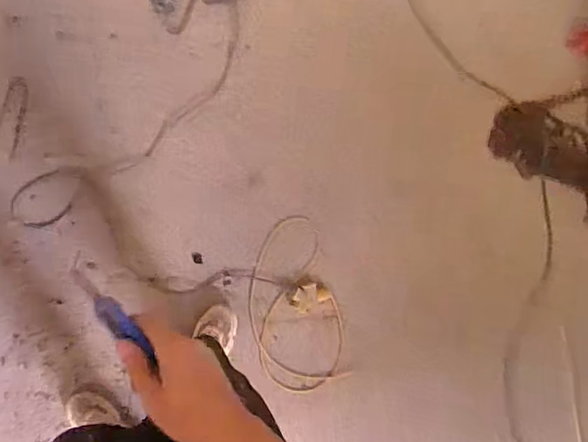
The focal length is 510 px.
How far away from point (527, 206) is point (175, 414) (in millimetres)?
1663

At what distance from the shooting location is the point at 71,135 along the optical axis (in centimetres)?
135.2

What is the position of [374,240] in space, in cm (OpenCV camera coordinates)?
(32.2, 8.3, 212.8)

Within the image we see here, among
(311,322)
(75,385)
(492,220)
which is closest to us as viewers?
(75,385)

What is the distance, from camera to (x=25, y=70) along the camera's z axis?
1.341m

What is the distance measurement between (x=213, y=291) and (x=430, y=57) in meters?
1.217

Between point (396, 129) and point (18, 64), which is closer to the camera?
point (18, 64)

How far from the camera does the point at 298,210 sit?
1.550 metres

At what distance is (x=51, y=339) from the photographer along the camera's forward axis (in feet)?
4.362

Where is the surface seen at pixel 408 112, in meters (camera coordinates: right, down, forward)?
(0.439, -0.422, 2.053)

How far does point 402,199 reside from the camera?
2.098m

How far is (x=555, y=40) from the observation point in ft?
6.161

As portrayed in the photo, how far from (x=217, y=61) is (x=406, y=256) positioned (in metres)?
1.084

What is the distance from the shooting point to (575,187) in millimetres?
1779

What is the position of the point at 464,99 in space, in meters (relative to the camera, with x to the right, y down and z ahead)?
(0.608, -0.436, 1.916)

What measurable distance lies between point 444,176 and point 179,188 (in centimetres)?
107.6

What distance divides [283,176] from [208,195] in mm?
253

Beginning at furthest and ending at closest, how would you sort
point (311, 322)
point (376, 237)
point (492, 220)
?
point (376, 237), point (492, 220), point (311, 322)

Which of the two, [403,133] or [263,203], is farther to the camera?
[403,133]

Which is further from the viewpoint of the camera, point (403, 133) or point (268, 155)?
point (403, 133)

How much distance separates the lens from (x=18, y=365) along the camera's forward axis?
1.312m

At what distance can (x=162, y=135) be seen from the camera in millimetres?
1425

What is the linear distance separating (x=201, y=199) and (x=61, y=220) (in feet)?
1.303
